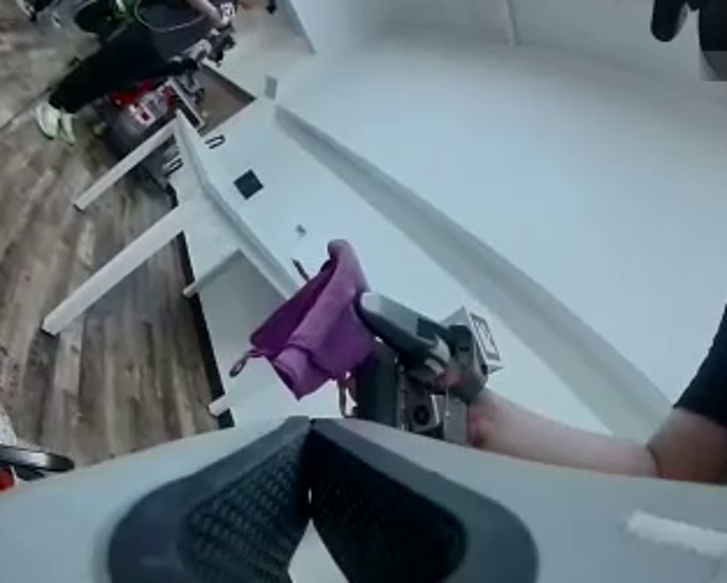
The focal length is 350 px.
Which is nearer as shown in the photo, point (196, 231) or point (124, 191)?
point (124, 191)

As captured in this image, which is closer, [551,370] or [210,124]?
[551,370]

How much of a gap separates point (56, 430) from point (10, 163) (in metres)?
1.192

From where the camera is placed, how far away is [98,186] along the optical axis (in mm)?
1397

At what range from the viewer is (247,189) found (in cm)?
164.1

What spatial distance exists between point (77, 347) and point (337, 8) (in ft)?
11.839

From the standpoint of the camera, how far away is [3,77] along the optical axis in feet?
3.643

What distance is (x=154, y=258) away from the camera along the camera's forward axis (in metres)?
1.985

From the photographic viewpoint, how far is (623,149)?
56.41 inches

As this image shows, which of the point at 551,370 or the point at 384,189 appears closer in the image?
the point at 551,370

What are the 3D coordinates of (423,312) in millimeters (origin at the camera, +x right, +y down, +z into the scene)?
(261, 91, 1536)

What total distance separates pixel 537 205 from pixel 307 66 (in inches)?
108.20

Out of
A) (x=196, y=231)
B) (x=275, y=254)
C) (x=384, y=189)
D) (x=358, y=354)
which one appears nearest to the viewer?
(x=358, y=354)

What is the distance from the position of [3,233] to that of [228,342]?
3.948 feet

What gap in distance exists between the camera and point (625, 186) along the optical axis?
134.1 centimetres

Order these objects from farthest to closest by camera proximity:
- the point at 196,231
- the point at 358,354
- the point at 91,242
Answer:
the point at 196,231 → the point at 91,242 → the point at 358,354

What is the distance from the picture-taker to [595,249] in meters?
1.266

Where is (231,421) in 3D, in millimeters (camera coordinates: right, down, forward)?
(-600, 624, 1540)

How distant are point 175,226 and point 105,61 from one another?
1524 millimetres

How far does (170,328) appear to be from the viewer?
1680 mm

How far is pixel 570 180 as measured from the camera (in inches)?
57.51

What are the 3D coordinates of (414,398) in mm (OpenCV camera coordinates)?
(45, 93, 307)

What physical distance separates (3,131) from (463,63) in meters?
2.882
